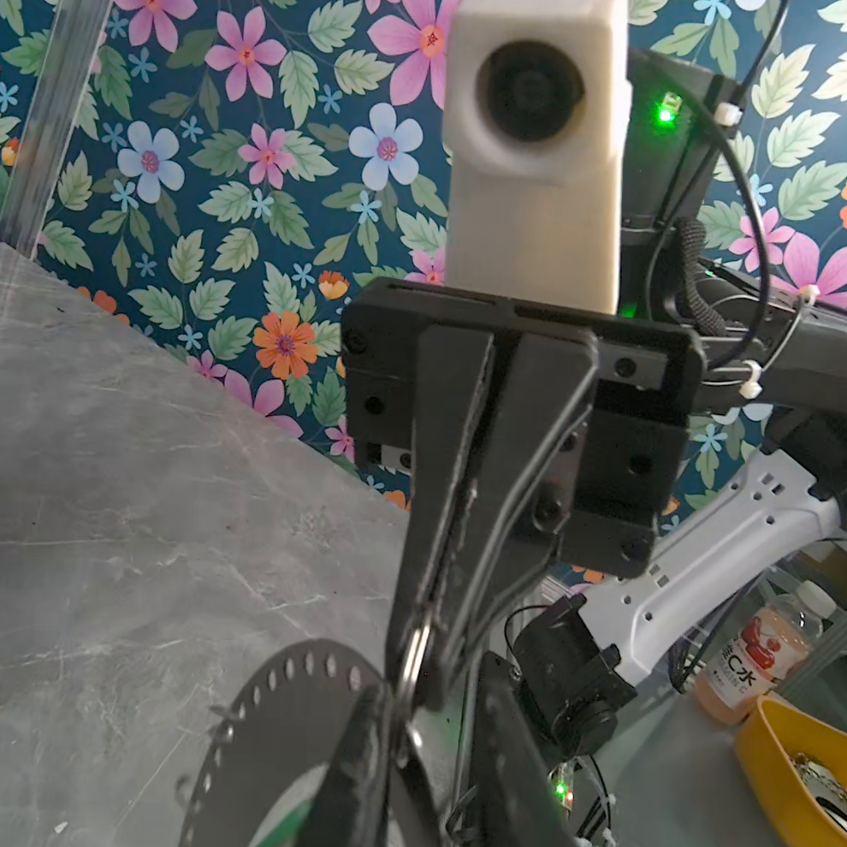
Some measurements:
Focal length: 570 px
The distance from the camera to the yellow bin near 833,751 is 73.2 centimeters.
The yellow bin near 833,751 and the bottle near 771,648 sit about 18.4 centimeters from each other.
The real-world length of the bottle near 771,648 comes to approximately 19.8 centimeters.
